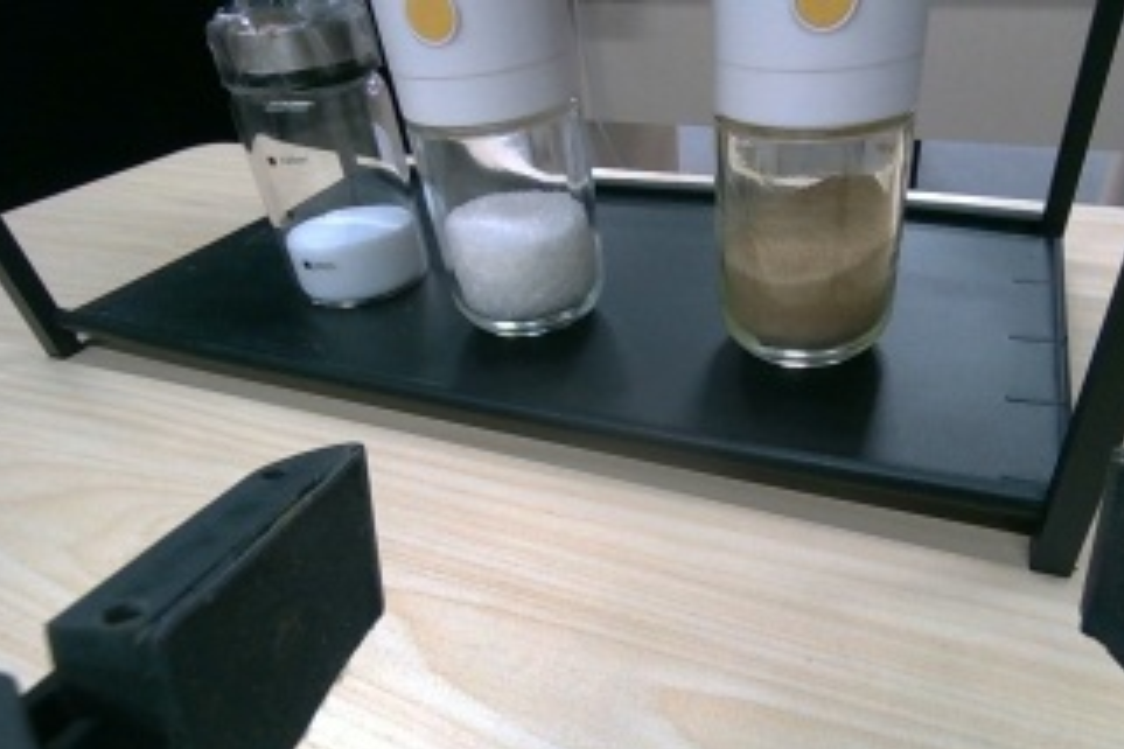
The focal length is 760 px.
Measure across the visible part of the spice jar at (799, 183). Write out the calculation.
True size ≈ 5.4 cm
Edges: (719, 183), (901, 183)
Size in pixels = 901 - 719 = 182 px
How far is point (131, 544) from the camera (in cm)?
22.6
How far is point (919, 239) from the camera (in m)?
0.338
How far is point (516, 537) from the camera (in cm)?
22.0
